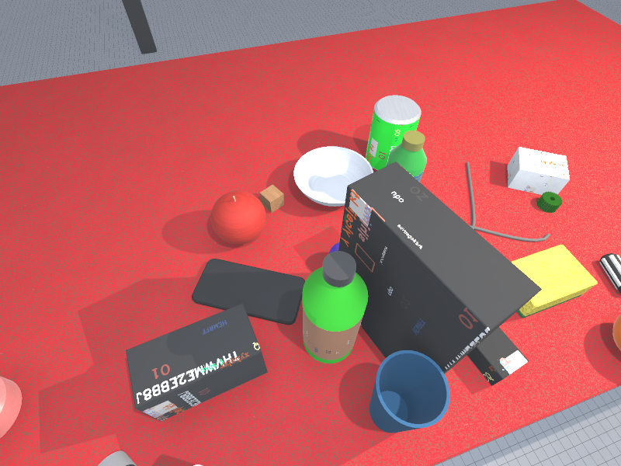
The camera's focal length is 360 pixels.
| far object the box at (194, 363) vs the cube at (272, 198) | cube |
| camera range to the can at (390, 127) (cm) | 56.2 |
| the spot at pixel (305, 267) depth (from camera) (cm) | 52.6 |
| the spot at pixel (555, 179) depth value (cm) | 58.2 |
